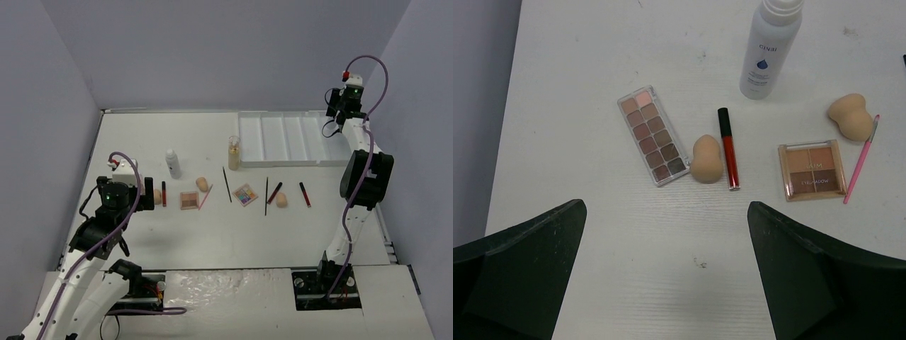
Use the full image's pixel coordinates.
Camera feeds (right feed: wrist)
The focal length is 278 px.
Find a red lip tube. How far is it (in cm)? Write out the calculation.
Position in the image: (728, 147)
Opposite edges: (722, 107), (735, 189)
Size in the image = sqrt((735 - 722)^2 + (189 - 107)^2) = 83 px
True size ≈ 10.3 cm
Distance = focal length * true size / size in the image = 278 * 10.3 / 83 = 34.5 cm
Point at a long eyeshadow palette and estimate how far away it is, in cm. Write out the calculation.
Position in the image: (653, 134)
Opposite edges: (635, 144), (672, 127)
Size in the image = sqrt((672 - 635)^2 + (144 - 127)^2) = 41 px
True size ≈ 5.1 cm
Distance = focal length * true size / size in the image = 278 * 5.1 / 41 = 34.6 cm
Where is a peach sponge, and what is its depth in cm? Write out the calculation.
Position in the image: (705, 159)
Opposite edges: (705, 183), (711, 135)
Size in the image = sqrt((711 - 705)^2 + (183 - 135)^2) = 48 px
True size ≈ 5.6 cm
Distance = focal length * true size / size in the image = 278 * 5.6 / 48 = 32.4 cm
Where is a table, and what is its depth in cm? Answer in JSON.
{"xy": [594, 42], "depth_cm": 40.1}
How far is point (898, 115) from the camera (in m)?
0.328
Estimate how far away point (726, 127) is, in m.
0.340
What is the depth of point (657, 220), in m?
0.336
